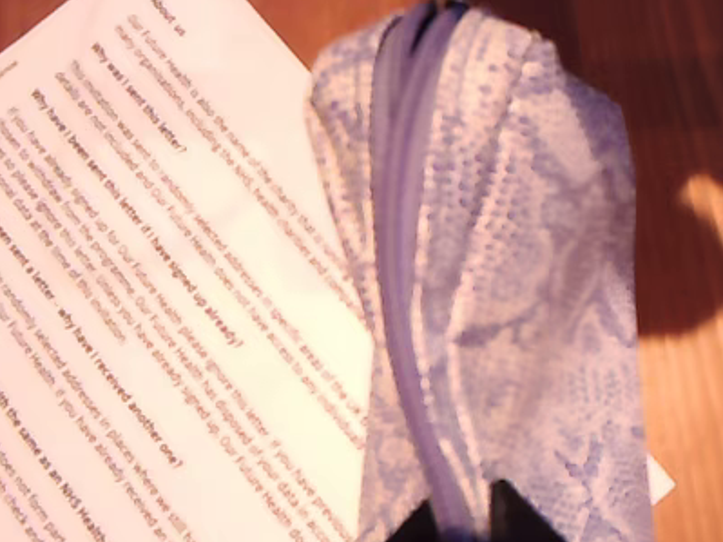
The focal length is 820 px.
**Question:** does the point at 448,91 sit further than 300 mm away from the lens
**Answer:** No

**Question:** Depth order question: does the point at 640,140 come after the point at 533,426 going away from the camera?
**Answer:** Yes

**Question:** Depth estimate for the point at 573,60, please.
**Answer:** I'd estimate 224 mm.

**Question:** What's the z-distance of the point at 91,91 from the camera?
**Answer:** Around 243 mm.

